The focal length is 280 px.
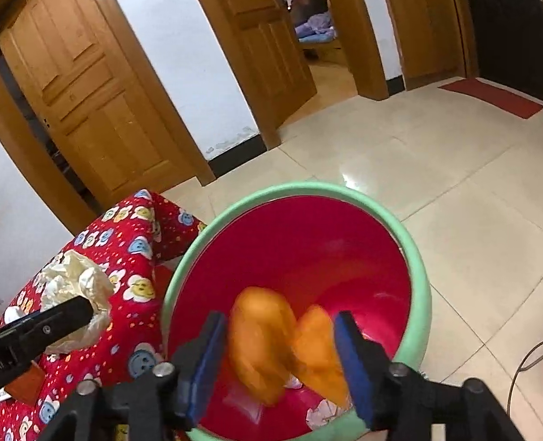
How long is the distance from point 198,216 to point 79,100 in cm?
113.5

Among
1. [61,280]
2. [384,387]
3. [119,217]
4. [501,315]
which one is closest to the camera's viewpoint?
[384,387]

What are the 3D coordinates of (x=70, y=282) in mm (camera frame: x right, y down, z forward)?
(-127, 35, 135)

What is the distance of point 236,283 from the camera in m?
0.32

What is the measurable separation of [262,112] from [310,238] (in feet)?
4.53

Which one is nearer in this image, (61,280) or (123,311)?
(61,280)

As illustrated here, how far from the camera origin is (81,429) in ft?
0.14

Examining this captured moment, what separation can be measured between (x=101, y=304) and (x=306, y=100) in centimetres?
226.1

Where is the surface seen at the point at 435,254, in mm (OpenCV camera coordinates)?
(509, 93, 738)

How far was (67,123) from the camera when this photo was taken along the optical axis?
1.36m

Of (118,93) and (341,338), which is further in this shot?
(118,93)

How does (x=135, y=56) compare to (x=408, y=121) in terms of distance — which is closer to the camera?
(x=135, y=56)

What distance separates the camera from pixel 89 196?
5.704 ft

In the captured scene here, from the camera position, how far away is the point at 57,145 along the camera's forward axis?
1.42m

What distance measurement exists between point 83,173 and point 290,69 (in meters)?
1.70

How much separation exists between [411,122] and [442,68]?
966mm

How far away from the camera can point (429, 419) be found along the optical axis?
47 millimetres

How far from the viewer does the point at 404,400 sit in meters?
0.06

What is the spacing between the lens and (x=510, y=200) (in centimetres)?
74.2

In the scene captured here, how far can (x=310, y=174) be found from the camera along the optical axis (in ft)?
4.26

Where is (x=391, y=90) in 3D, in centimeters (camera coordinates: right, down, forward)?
(84.7, -96.1, 169.7)

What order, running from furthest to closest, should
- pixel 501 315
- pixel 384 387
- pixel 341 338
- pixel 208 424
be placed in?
pixel 501 315, pixel 208 424, pixel 341 338, pixel 384 387

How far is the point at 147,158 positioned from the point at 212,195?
1.860 feet
